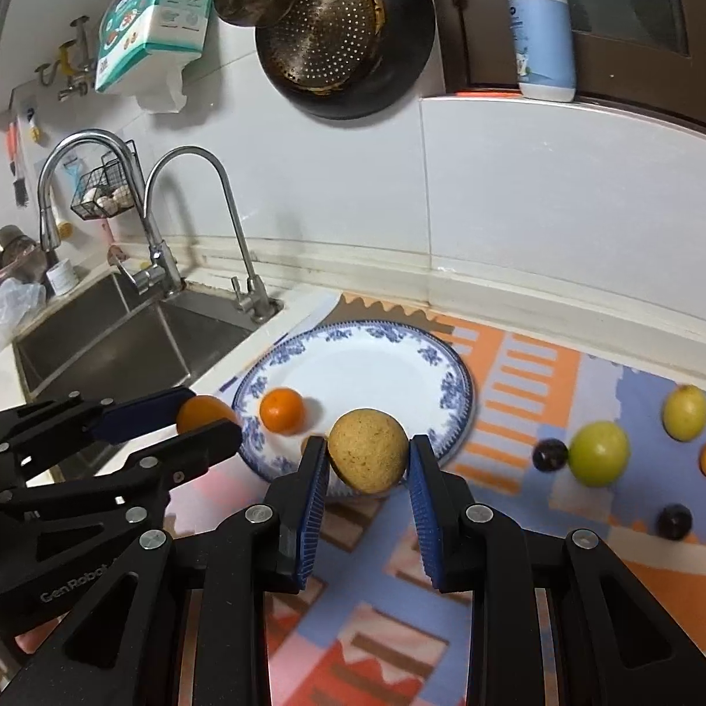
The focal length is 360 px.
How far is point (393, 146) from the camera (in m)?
0.349
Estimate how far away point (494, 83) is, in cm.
30.2
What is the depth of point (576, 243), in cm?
31.0
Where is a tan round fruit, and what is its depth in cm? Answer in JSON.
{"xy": [369, 457], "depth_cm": 10.3}
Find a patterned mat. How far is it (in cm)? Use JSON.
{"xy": [566, 519], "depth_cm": 20.6}
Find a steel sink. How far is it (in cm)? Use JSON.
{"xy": [129, 345], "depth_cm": 50.7}
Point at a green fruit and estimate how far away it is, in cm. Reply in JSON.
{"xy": [599, 453], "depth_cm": 20.4}
